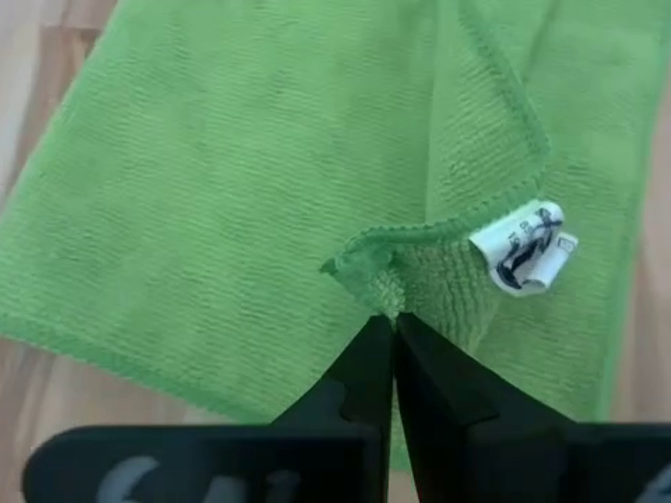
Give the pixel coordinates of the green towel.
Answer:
(376, 284)

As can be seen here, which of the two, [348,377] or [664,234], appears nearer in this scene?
[348,377]

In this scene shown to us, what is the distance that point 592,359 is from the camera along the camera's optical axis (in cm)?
12.9

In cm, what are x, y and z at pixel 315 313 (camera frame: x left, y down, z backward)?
(0.6, 1.8, -13.3)

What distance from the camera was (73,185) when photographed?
14.9 cm

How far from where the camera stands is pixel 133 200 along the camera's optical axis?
147mm

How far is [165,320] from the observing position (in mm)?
135

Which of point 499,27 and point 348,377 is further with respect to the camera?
point 499,27

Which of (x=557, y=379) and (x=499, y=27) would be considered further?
(x=499, y=27)

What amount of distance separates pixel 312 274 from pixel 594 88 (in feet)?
0.383

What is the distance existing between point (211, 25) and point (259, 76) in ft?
0.095

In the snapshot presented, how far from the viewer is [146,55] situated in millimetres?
162

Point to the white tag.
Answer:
(527,250)

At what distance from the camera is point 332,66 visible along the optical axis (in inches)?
6.24

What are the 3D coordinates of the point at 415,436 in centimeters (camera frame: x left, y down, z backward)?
(-1.5, 3.4, -8.3)

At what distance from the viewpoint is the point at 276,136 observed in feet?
0.496

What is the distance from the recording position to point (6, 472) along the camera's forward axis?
0.131 meters

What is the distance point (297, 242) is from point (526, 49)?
0.105m

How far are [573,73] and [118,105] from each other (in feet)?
0.520
